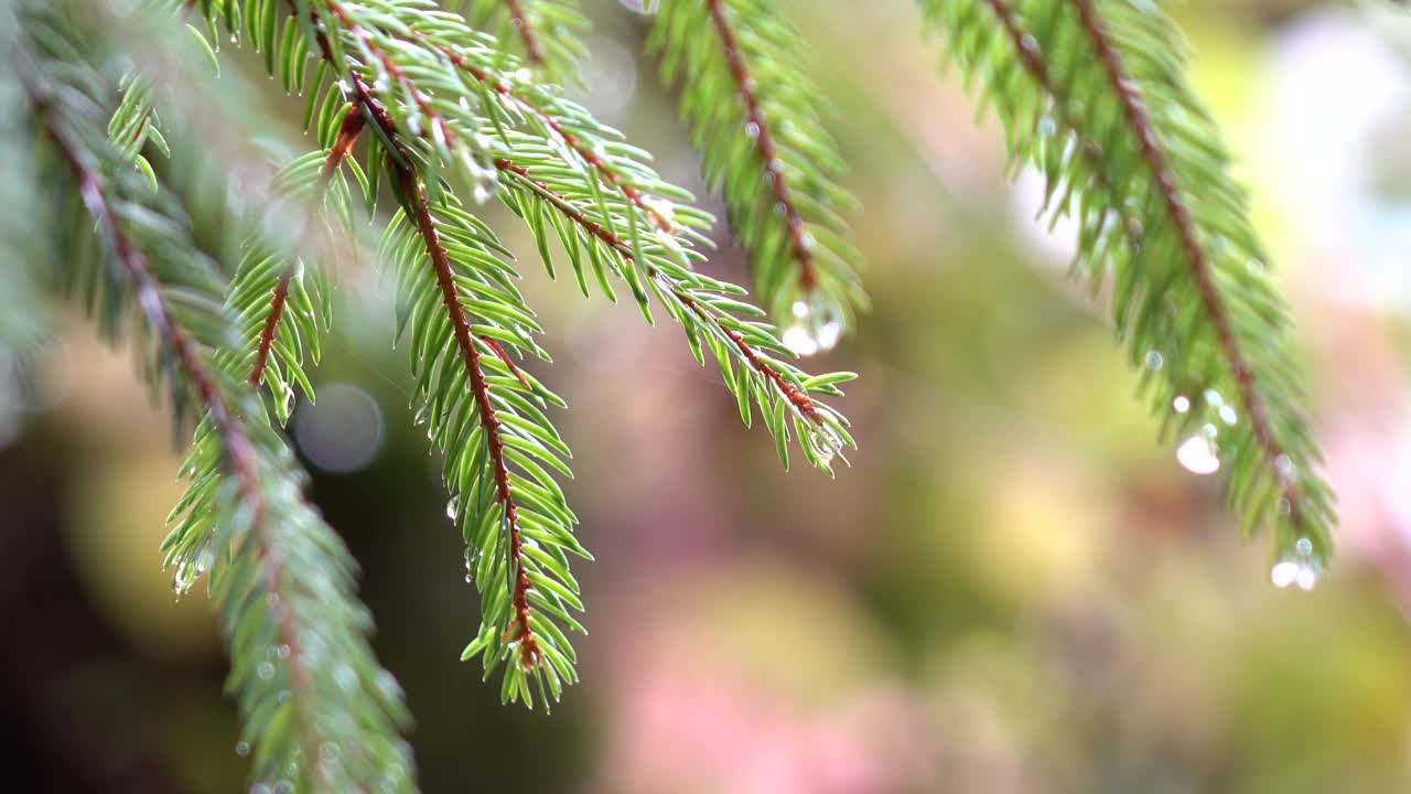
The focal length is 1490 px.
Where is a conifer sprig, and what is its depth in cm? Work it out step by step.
Location: (232, 457)
Edge pixels: (34, 15), (362, 784)
Apparent span = sqrt((362 - 34)^2 + (784 - 15)^2) = 836 px
Actual span ≈ 11.6 cm
Distance = focal length * actual span / apparent span = 1490 * 11.6 / 836 = 20.7 cm
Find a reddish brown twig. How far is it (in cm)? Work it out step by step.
Location: (484, 416)
Edge pixels: (408, 170), (539, 662)
Apparent span = sqrt((539 - 408)^2 + (662 - 170)^2) = 509 px
Actual span ≈ 9.0 cm
Distance = focal length * actual span / apparent span = 1490 * 9.0 / 509 = 26.3 cm
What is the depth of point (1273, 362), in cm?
29.5
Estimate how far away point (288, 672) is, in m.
0.206
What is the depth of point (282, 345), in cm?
26.3
